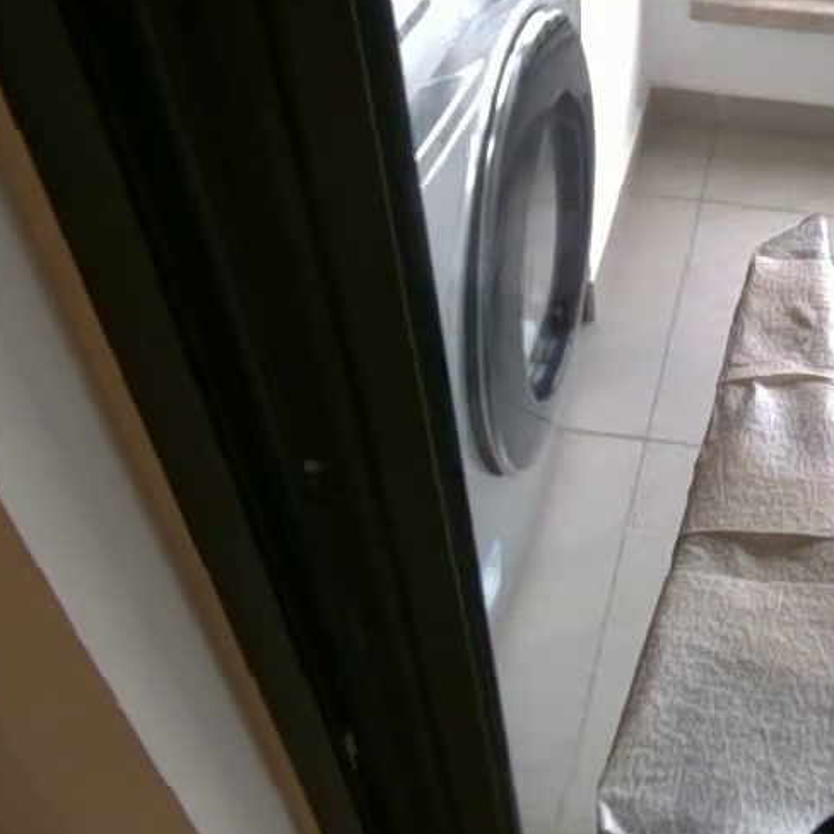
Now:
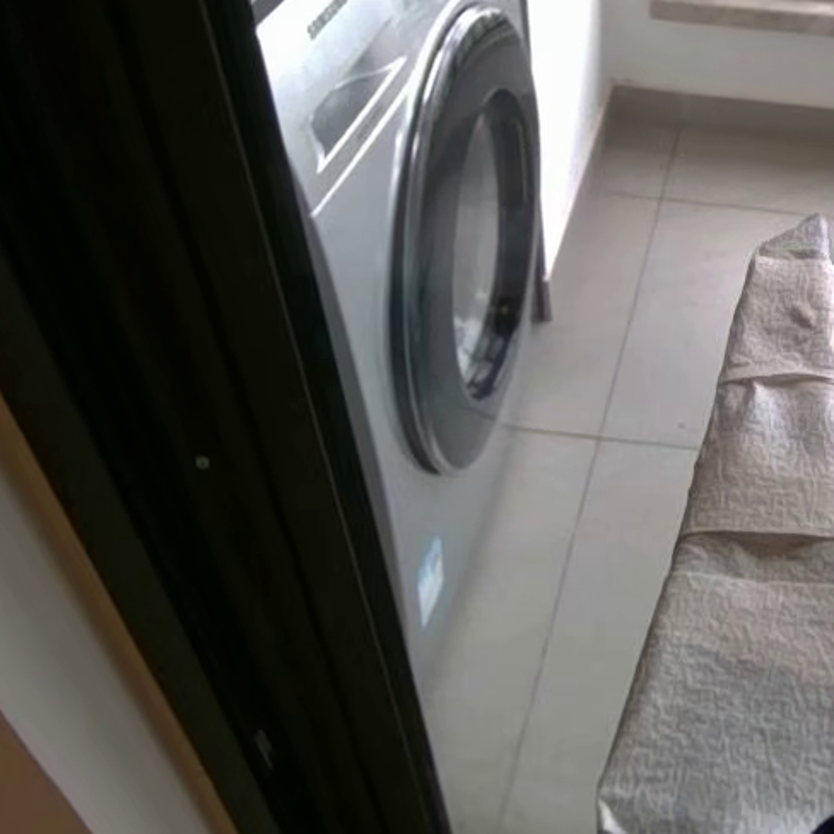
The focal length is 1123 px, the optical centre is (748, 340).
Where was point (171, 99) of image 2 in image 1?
[316, 104]
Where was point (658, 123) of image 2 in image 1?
[696, 125]
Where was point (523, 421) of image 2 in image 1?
[572, 422]
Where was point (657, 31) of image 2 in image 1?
[696, 32]
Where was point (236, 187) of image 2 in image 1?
[373, 191]
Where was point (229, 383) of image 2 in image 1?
[348, 386]
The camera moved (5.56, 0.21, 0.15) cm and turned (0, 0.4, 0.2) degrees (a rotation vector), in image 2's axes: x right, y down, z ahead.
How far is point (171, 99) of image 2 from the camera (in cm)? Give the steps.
In image 1: (316, 104)
Lens distortion: small
Corrected for the turn = (316, 104) rotated by (0, -0.4, -0.2) degrees = (306, 105)
Shift in x = 306 − 171 = 135 px
Pixels from centre = 306 − 748 = -442 px
Depth = (focal length × move right − pixels from centre × move ahead) / shift = (1123 × 5.56 − (-442) × 0.15) / 135 = (6243.88 − (-66.3)) / 135 = 6310.18 / 135 = 46.7 cm
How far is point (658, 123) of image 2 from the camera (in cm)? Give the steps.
In image 1: (696, 125)
Lens distortion: small
Corrected for the turn = (696, 125) rotated by (0, -0.4, -0.2) degrees = (687, 125)
Shift in x = 687 − 658 = 29 px
Pixels from centre = 687 − 748 = -61 px
Depth = (focal length × move right − pixels from centre × move ahead) / shift = (1123 × 5.56 − (-61) × 0.15) / 29 = (6243.88 − (-9.15)) / 29 = 6253.03 / 29 = 215.6 cm
